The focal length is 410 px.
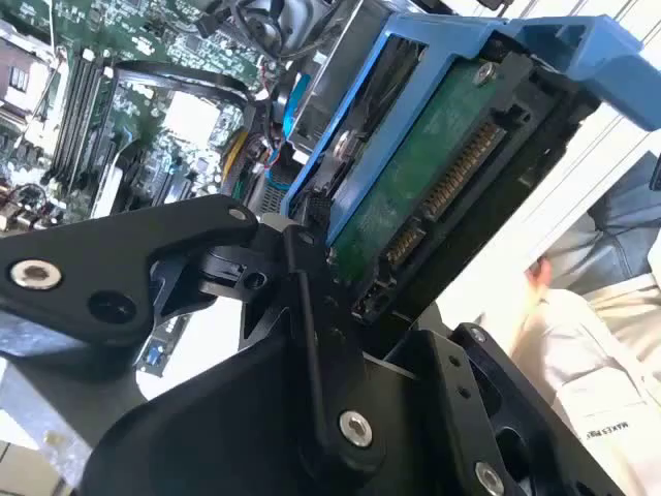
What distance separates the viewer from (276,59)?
15.03 inches

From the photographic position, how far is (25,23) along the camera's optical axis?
1.195 ft

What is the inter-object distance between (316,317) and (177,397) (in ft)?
0.101

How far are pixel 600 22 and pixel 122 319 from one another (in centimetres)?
10.1

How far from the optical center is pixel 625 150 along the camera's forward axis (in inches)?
17.81

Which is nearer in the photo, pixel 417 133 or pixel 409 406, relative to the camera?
pixel 409 406

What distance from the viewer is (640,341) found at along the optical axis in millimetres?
640

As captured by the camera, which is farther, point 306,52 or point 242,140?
point 242,140

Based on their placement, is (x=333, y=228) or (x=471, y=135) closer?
(x=471, y=135)

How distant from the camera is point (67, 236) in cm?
7.1

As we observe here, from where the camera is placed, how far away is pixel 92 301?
6.4 cm

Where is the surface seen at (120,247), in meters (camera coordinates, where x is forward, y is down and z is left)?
(0.075, 0.000, 0.039)

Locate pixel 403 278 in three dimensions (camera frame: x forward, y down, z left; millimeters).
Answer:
(106, 8, -19)

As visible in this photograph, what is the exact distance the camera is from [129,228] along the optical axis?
0.081 m

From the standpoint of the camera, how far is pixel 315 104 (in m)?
0.282

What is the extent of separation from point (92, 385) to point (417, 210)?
0.256 feet

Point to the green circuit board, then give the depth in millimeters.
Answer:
(404, 185), 114 millimeters

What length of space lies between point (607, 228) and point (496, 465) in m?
0.744
